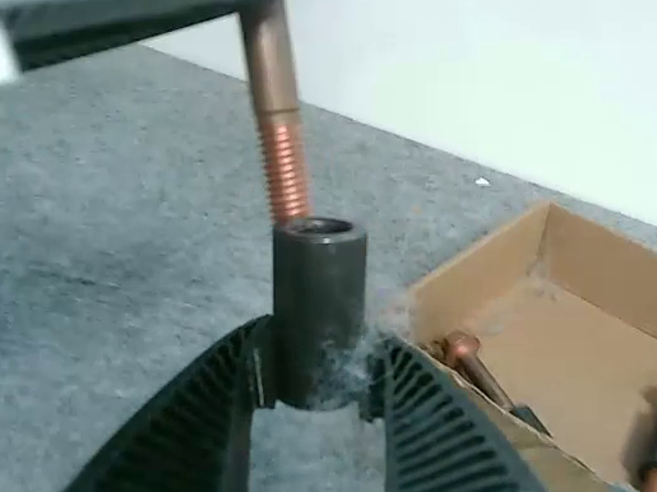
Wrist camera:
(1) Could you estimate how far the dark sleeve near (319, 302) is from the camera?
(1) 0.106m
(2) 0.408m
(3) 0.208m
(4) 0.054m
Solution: (1)
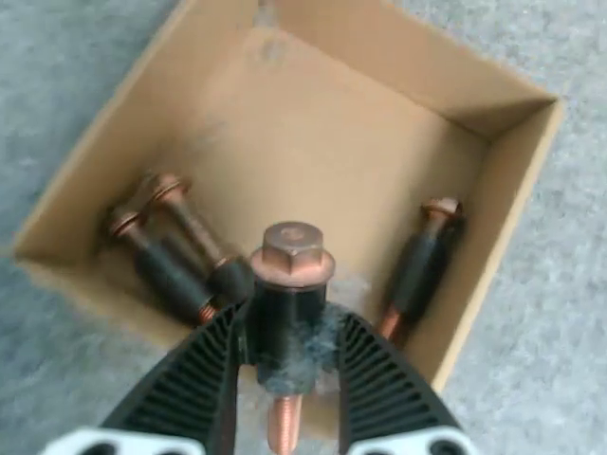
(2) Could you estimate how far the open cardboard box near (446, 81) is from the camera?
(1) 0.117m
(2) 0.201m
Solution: (2)
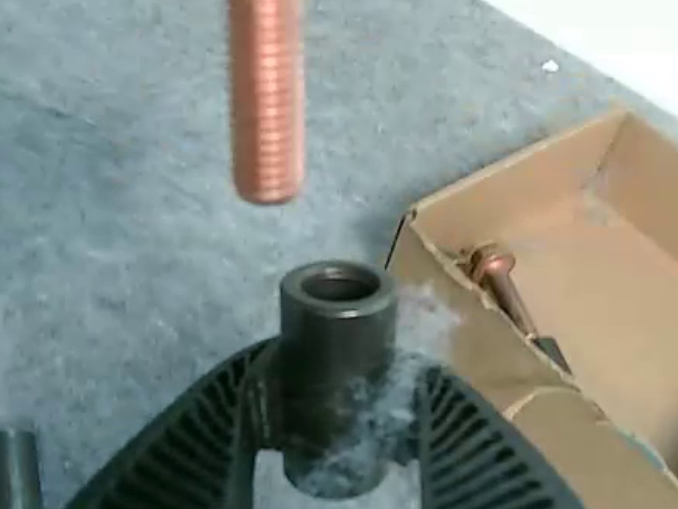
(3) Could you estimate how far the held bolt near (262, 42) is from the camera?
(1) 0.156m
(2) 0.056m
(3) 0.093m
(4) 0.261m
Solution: (3)
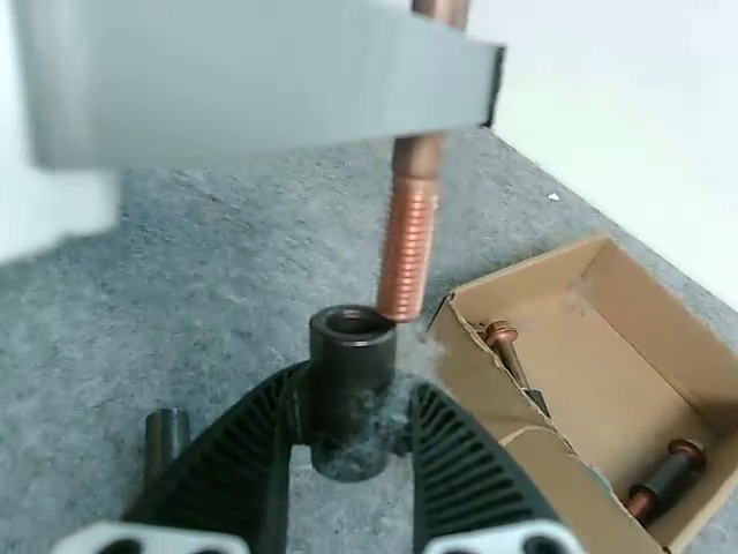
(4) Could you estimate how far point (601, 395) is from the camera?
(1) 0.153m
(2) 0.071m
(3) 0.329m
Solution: (3)
